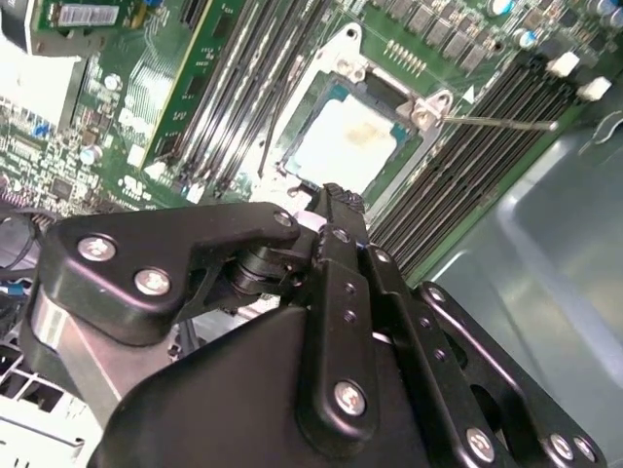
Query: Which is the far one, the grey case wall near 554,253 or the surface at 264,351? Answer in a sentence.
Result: Of the grey case wall near 554,253 and the surface at 264,351, the one farther from the camera is the grey case wall near 554,253.
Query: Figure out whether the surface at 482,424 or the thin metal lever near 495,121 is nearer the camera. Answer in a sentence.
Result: From the camera's viewpoint, the closer of the thin metal lever near 495,121 and the surface at 482,424 is the surface at 482,424.
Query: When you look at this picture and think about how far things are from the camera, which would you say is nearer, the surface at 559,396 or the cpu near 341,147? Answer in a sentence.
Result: Of the surface at 559,396 and the cpu near 341,147, the one in front from the camera's view is the surface at 559,396.
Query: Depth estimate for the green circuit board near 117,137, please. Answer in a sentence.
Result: The distance from the camera to the green circuit board near 117,137 comes out to 0.215m.
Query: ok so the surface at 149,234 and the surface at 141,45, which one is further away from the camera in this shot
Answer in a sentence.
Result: Comparing the surface at 149,234 with the surface at 141,45, the object at greater depth is the surface at 141,45.
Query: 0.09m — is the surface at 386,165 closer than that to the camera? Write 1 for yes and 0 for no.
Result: 0
